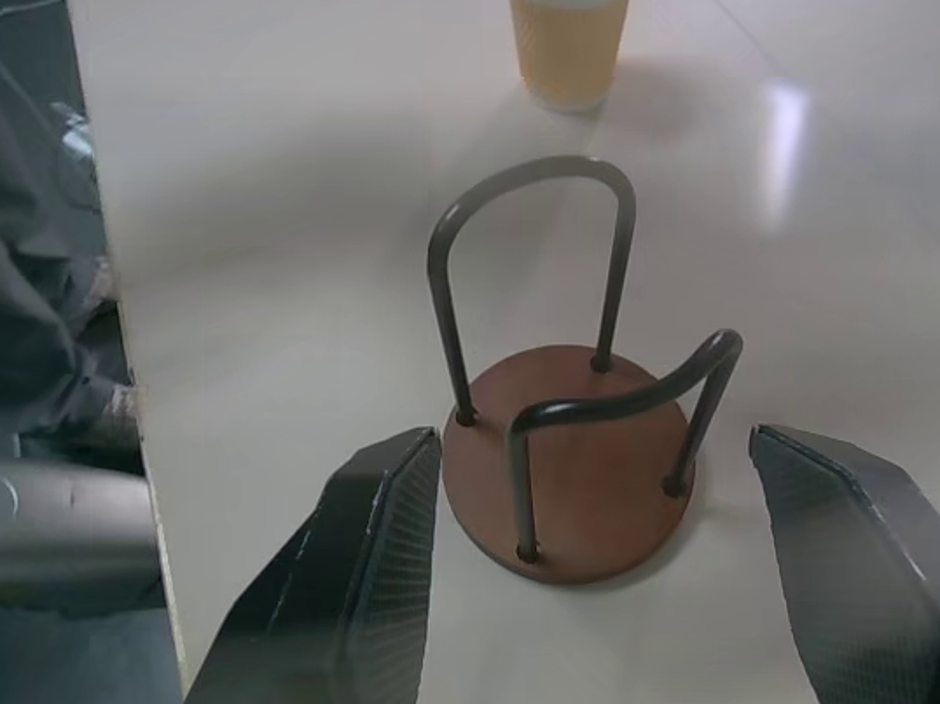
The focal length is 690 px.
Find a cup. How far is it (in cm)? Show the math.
Location: (568, 7)
Endpoints: (516, 38), (619, 38)
Size in pixels = 619 − 516 = 103 px
Actual size ≈ 5.5 cm
Distance from the camera = focal length × actual size / size in pixels = 690 × 5.5 / 103 = 36.8 cm
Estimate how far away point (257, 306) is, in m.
0.331
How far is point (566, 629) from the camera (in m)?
0.250
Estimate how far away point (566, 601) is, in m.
0.256
